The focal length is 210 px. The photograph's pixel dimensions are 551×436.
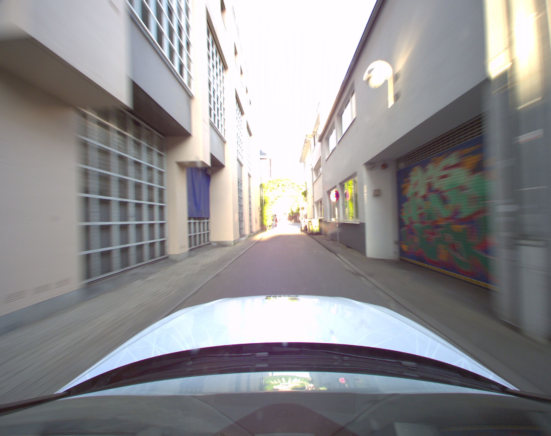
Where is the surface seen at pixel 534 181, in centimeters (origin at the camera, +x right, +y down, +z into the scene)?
(305, -41, 246)

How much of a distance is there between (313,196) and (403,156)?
14.4 metres

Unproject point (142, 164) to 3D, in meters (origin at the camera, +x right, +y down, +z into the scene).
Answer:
(-4.23, -1.61, 6.38)

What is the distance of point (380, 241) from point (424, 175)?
102 inches

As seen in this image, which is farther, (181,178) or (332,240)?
(332,240)

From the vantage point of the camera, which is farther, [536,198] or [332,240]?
[332,240]

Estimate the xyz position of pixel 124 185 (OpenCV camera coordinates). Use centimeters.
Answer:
(-425, -84, 567)

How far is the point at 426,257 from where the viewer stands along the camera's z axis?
5607 millimetres

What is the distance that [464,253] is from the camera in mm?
4437

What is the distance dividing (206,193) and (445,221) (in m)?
10.4

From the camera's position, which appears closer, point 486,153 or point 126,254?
point 486,153

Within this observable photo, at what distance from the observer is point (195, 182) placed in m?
9.98

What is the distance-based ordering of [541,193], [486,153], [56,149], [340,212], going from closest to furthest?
[541,193], [486,153], [56,149], [340,212]

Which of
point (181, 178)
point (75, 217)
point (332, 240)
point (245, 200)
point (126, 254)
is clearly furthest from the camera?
point (245, 200)

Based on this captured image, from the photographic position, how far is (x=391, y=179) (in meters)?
7.01

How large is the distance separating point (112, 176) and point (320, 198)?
47.6 ft

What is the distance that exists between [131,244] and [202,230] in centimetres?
506

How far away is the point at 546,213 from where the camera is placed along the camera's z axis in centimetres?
236

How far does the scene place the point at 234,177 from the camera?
12.6 metres

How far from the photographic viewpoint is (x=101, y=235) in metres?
4.84

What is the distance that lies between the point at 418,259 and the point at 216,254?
23.6 ft

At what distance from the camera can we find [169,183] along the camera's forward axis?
7562 millimetres

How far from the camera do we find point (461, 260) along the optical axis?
14.8ft
